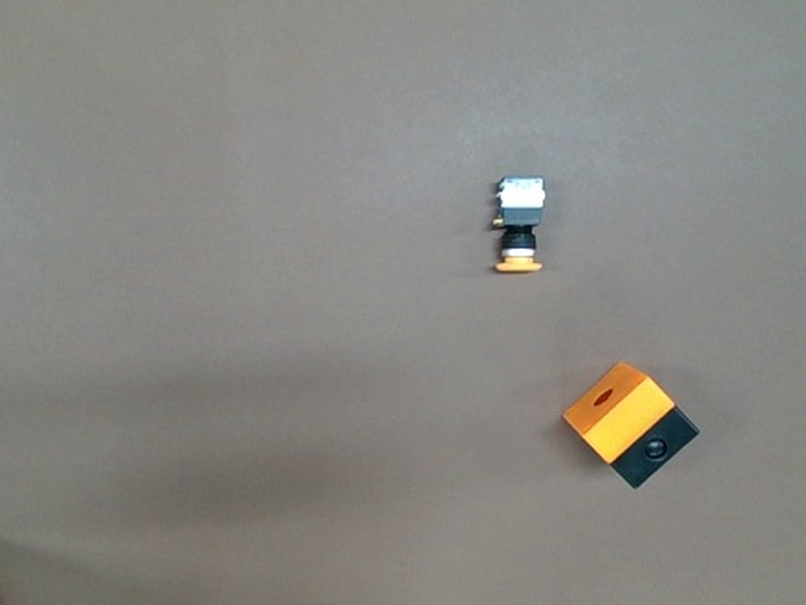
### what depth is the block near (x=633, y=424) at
56.6 cm

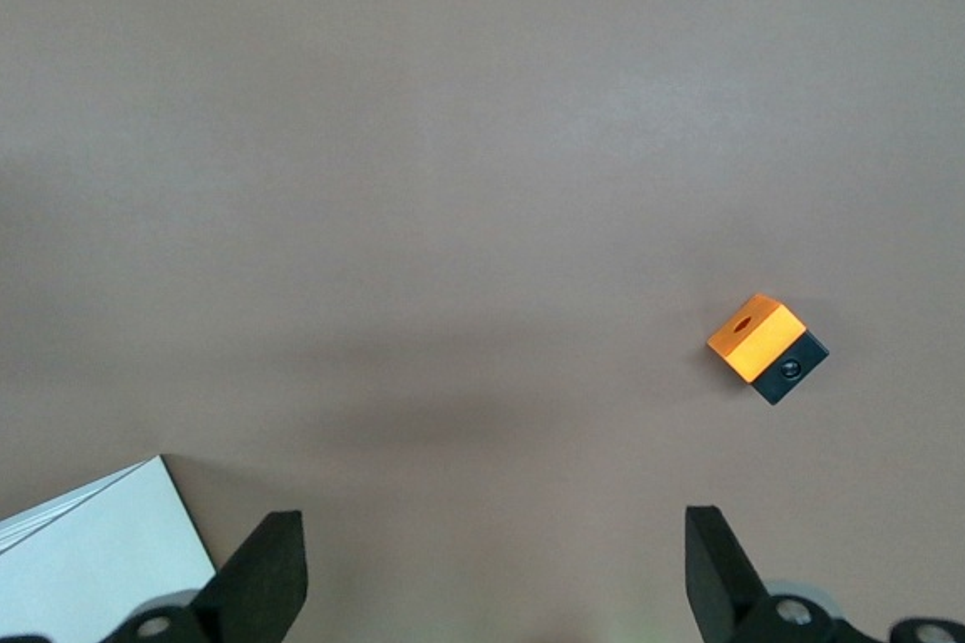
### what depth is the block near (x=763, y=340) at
57.9 cm

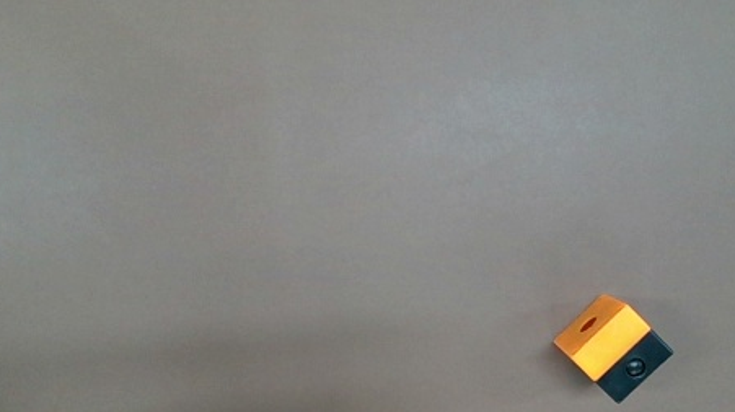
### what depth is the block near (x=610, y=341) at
57.7 cm

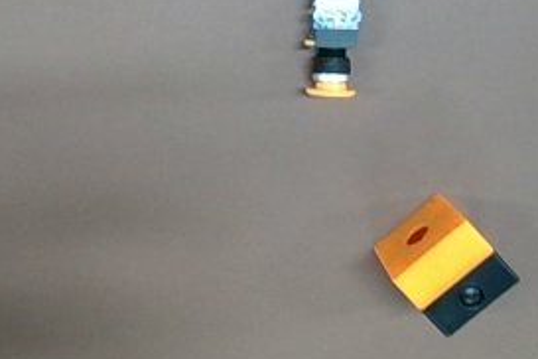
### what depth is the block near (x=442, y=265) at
56.6 cm

